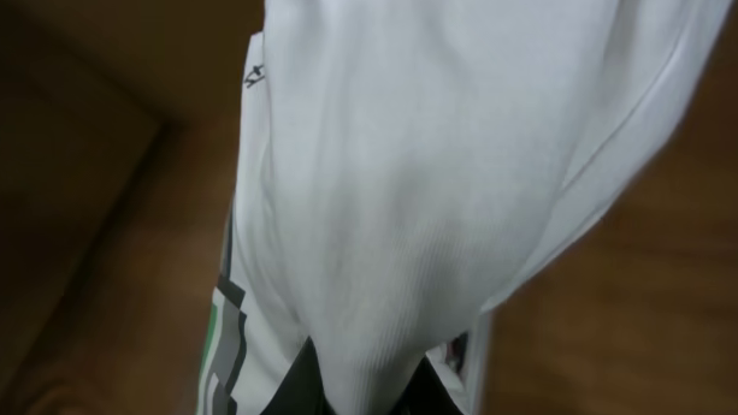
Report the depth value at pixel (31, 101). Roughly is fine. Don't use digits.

seventy-eight centimetres

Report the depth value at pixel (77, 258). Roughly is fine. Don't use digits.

eighty-five centimetres

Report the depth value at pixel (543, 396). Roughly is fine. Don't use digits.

six centimetres

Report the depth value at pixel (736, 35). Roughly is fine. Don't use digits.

forty-three centimetres

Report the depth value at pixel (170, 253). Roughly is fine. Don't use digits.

seventy-one centimetres

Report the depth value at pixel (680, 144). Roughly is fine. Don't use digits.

forty-one centimetres

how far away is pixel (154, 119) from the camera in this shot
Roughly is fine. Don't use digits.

ninety-seven centimetres

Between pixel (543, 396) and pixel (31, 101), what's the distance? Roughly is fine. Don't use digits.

one hundred three centimetres

